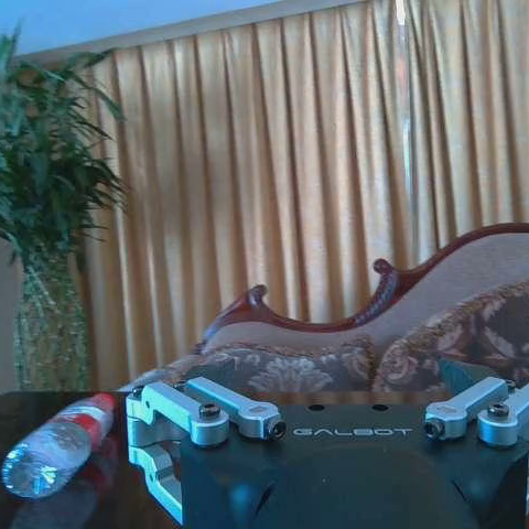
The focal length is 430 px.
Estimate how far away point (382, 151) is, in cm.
231.2
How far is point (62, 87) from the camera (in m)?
2.028
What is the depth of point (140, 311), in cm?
267.7
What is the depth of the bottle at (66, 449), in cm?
45.3
